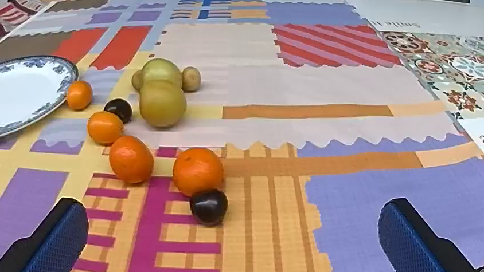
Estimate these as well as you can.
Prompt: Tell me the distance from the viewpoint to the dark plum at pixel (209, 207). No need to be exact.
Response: 24 cm

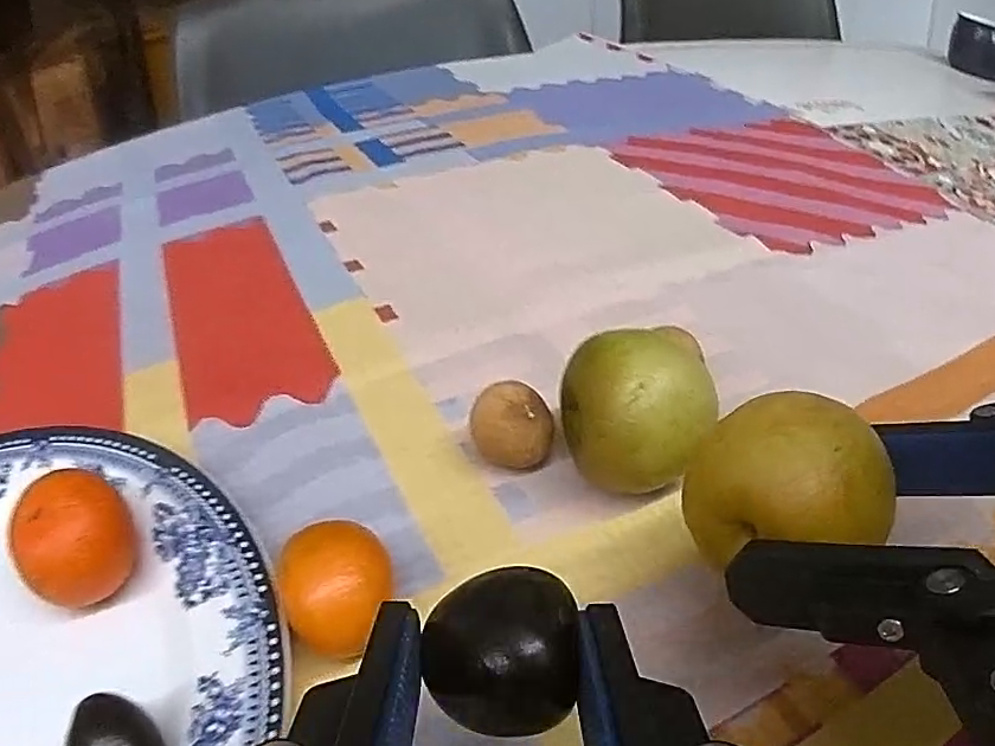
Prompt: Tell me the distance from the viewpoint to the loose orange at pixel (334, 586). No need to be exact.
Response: 17 cm

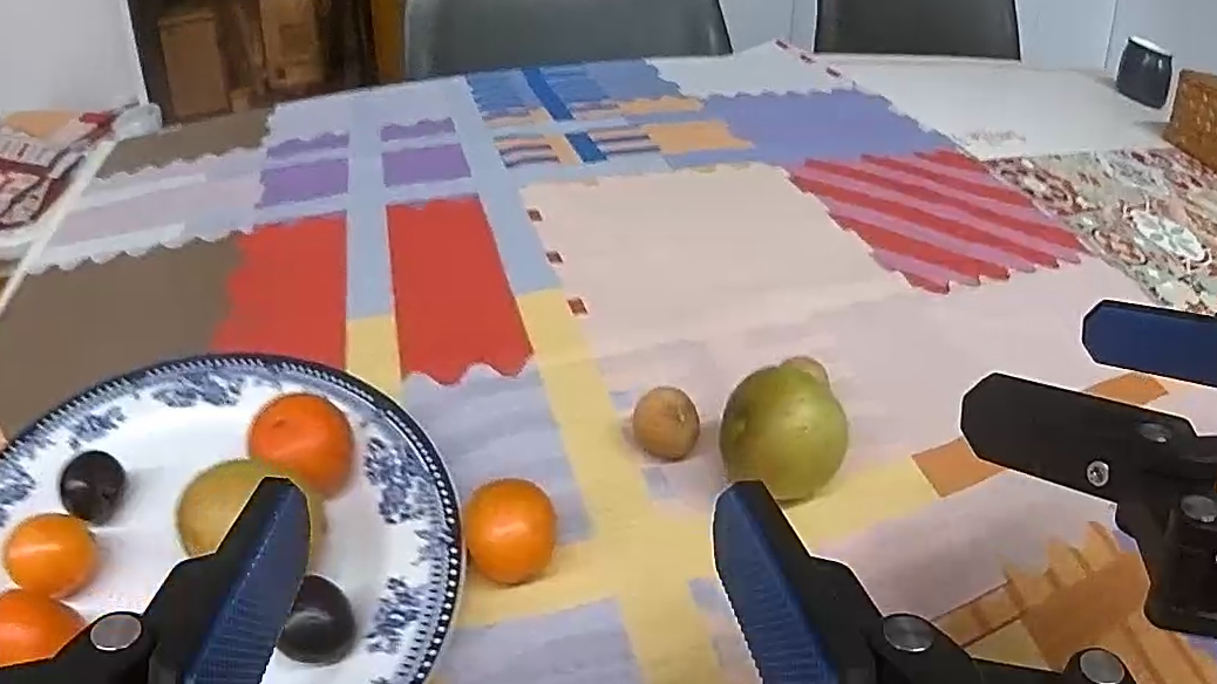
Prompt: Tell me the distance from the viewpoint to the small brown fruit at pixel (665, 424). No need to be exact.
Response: 26 cm

